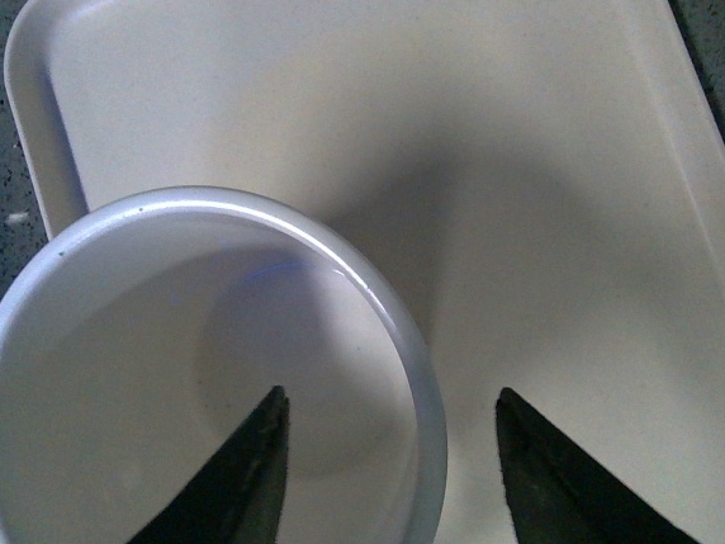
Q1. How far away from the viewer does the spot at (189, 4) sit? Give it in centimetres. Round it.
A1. The camera sees the spot at (189, 4) at a depth of 18 centimetres.

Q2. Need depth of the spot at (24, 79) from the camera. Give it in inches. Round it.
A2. From the viewpoint of this photo, the spot at (24, 79) is 7 inches away.

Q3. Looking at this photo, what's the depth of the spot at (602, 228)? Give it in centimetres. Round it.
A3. Relative to the camera, the spot at (602, 228) sits at a depth of 16 centimetres.

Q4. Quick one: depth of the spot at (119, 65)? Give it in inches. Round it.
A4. In camera coordinates, the spot at (119, 65) has a depth of 7 inches.

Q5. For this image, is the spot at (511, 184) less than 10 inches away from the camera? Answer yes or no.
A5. Yes.

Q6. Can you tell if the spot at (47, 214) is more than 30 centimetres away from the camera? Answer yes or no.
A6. No.

